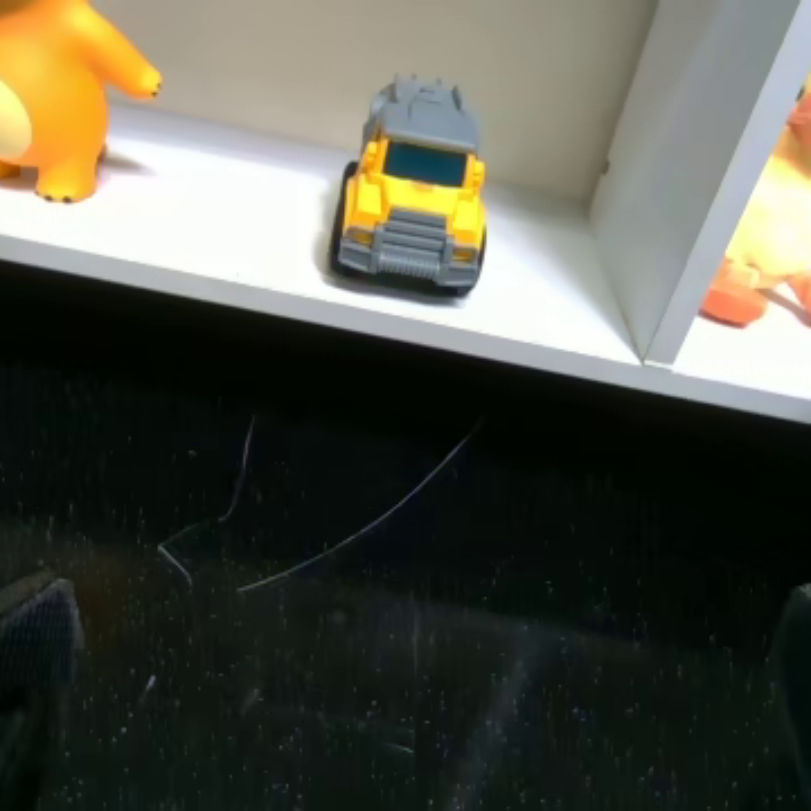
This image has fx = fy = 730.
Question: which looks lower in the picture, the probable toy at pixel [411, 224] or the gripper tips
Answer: The gripper tips.

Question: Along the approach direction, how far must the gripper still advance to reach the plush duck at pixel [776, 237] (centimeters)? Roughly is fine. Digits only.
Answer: 29

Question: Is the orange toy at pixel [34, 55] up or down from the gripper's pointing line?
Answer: up

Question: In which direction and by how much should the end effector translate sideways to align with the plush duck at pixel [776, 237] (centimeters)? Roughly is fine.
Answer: right 17

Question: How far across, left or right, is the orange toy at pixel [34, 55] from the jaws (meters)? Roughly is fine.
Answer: left 0.15

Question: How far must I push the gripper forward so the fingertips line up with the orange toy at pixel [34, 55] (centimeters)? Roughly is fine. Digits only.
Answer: 24

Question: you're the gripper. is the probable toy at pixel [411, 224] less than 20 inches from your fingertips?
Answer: Yes.

